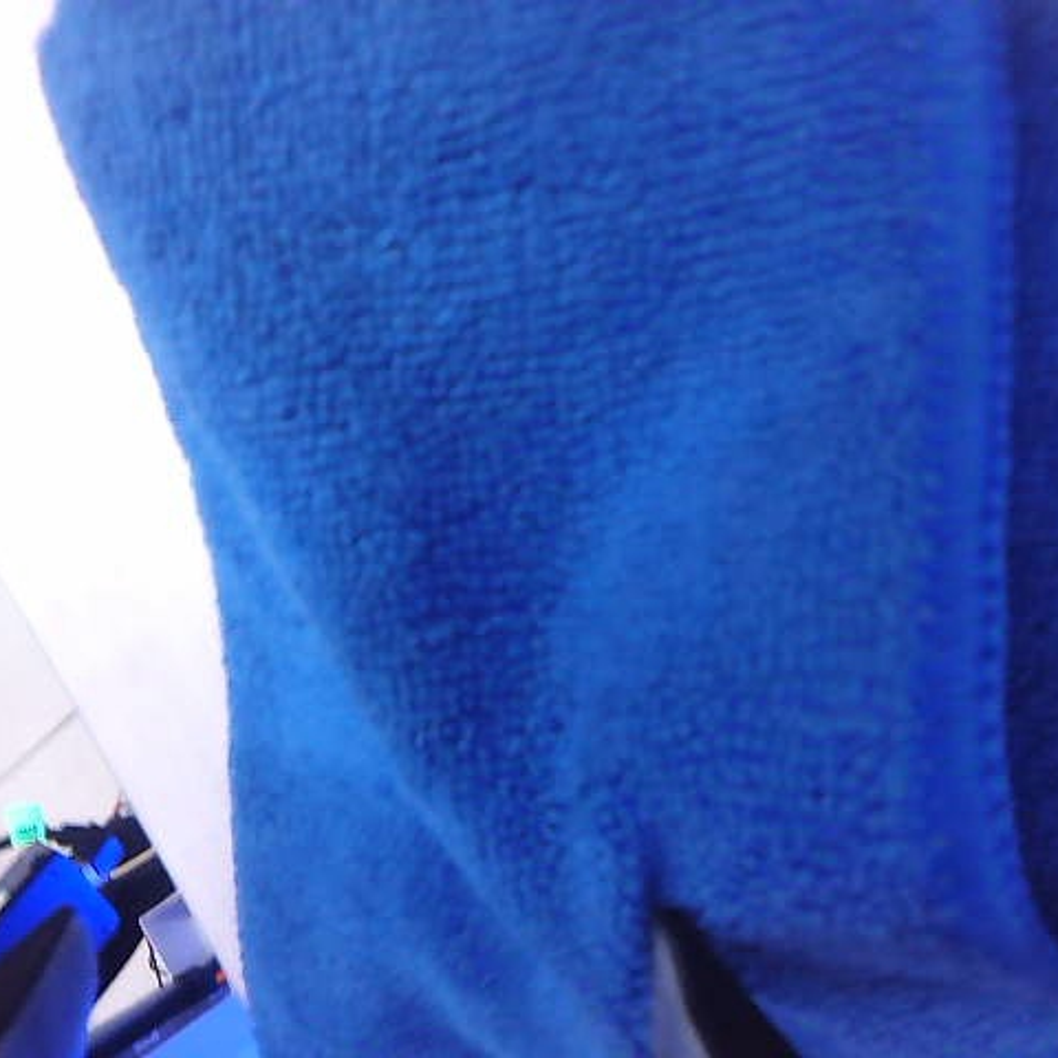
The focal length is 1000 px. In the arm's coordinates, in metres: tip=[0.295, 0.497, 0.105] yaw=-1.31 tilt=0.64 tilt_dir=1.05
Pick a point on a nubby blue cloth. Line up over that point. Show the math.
Nubby blue cloth: at (627, 552)
Going straight down, the gripper lands at: (500, 812)
Gap right in the picture ≈ 0.011 m
Gap up in the picture ≈ 0.031 m
Picture right, in the arm's axes = (cos(yaw), sin(yaw)) = (cos(-1.31), sin(-1.31)) = (0.258, -0.966)
Picture up, in the arm's axes = (-sin(yaw), cos(yaw)) = (0.966, 0.258)
Move = gap right × picture right + gap up × picture up = 0.011 × (0.258, -0.966) + 0.031 × (0.966, 0.258) = (0.033, -0.003) m
Goal = tip + move = (0.295, 0.497) + (0.033, -0.003) = (0.328, 0.494) m
Length of the move = √(0.033² + (-0.003)²) = 0.033 m
Already lined up (within 0.02 m)? 0.033 ≥ 0.02, so no
